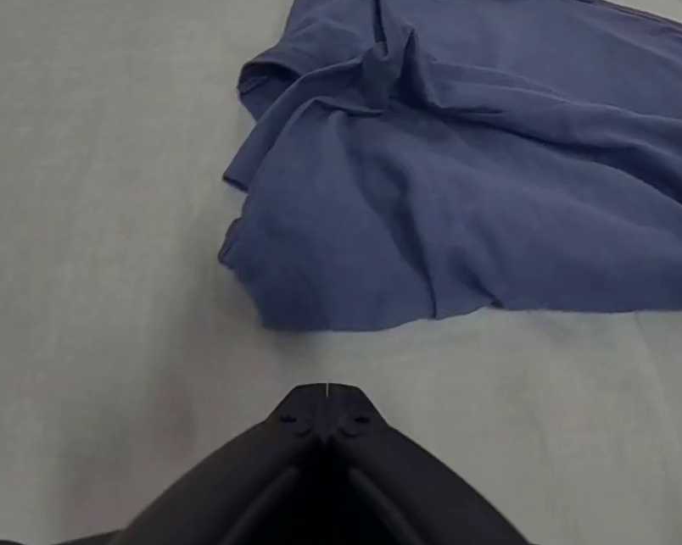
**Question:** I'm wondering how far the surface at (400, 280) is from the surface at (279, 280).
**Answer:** About 4.4cm, straight-line.

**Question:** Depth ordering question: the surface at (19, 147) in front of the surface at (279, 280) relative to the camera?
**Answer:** No.

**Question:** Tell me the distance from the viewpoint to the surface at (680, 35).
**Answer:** About 33.7cm.

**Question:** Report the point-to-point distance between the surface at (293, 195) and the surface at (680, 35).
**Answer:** Somewhere around 41.2cm.

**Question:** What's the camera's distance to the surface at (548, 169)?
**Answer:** Its depth is about 20.9cm.

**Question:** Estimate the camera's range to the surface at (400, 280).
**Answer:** The depth is 17.6cm.

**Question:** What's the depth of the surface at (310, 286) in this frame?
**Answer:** Approximately 17.3cm.

